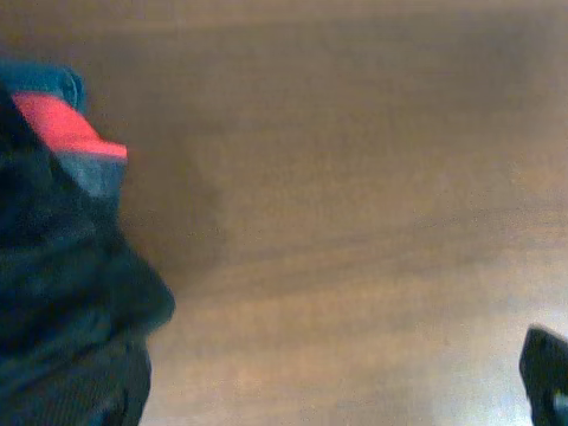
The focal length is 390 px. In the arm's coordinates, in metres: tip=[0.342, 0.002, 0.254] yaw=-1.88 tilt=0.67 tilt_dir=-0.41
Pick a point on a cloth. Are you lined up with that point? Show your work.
Cloth: pixel (62, 294)
Going straight down, the gripper lands at: (313, 309)
Offset right in the image ≈ -0.160 m
Offset up in the image ≈ 0.011 m
Image right, in the arm's axes = (cos(yaw), sin(yaw)) = (cos(-1.88), sin(-1.88)) = (-0.304, -0.953)
Image up, in the arm's axes = (-sin(yaw), cos(yaw)) = (0.953, -0.304)
Move = offset right · image right + offset up · image up = -0.160 · (-0.304, -0.953) + 0.011 · (0.953, -0.304) = (0.059, 0.149) m
New position = tip + move = (0.342, 0.002) + (0.059, 0.149) = (0.401, 0.151) m
Length of the move = √(0.059² + 0.149²) = 0.160 m
Lined up (within 0.02 m)? 0.160 ≥ 0.02, so no
